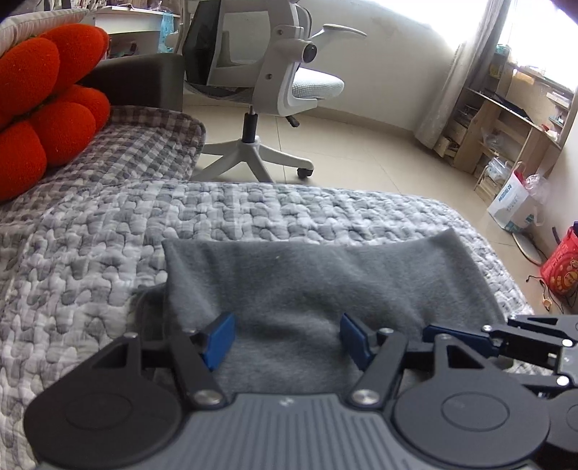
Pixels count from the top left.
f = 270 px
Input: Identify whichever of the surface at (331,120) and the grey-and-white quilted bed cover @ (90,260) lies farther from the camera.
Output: surface at (331,120)
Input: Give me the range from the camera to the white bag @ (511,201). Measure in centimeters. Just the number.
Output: 124.5
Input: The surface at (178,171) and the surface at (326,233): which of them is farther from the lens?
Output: surface at (178,171)
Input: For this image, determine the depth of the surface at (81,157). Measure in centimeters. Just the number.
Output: 34.2
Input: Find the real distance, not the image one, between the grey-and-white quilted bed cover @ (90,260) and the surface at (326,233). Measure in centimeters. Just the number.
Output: 23.0
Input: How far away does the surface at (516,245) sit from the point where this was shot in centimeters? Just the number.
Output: 127.7
